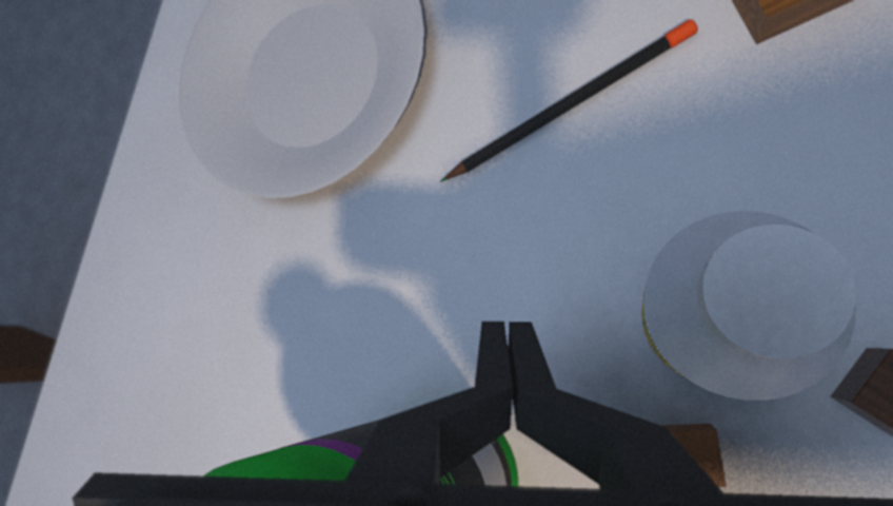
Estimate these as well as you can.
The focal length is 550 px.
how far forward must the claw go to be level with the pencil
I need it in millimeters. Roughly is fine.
161 millimetres
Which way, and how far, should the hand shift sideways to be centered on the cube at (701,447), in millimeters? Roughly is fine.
83 millimetres right
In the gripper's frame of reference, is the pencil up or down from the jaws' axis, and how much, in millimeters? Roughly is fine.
47 millimetres up
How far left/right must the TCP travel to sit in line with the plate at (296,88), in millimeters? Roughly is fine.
114 millimetres left
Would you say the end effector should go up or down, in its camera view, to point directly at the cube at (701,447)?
Down
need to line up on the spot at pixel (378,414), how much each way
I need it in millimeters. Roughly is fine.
55 millimetres left, then 109 millimetres down
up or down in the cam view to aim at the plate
Up
